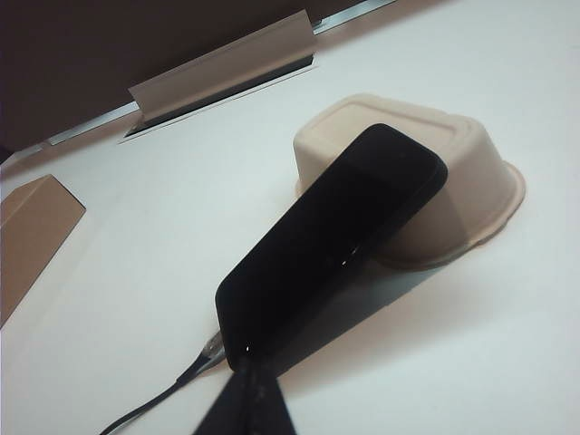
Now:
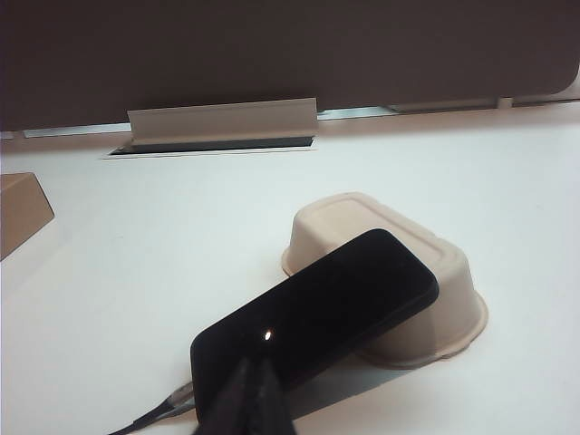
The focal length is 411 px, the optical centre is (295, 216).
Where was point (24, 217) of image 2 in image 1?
[56, 217]
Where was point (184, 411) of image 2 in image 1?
[221, 360]
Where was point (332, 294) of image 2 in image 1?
[334, 209]
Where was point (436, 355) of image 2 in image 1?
[470, 244]
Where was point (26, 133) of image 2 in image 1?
[51, 141]
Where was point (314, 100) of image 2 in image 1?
[304, 12]
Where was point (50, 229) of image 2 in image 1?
[84, 224]
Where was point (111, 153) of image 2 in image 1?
[125, 135]
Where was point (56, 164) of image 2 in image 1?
[81, 161]
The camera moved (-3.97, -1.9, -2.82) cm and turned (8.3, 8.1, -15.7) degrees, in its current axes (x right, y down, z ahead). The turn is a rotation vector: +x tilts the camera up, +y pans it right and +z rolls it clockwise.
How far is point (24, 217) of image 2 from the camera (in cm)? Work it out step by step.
In image 1: (56, 217)
Lens distortion: small
Without the rotation = (56, 217) rotated by (-8.3, -8.1, 15.7) degrees = (-27, 199)
Disparity in x = -27 − 24 = -51 px
Pixels from centre = -27 − 295 = -322 px
Depth = (focal length × move right − pixels from centre × move ahead) / disparity = (411 × (-3.97) − (-322) × (-2.82)) / (-51) = (-1631.67 − 908.04) / (-51) = -2539.71 / (-51) = 49.8 cm
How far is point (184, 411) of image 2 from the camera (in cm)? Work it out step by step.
In image 1: (221, 360)
Lens distortion: small
Without the rotation = (221, 360) rotated by (-8.3, -8.1, 15.7) degrees = (103, 401)
Disparity in x = 103 − 184 = -81 px
Pixels from centre = 103 − 295 = -192 px
Depth = (focal length × move right − pixels from centre × move ahead) / disparity = (411 × (-3.97) − (-192) × (-2.82)) / (-81) = (-1631.67 − 541.44) / (-81) = -2173.11 / (-81) = 26.8 cm
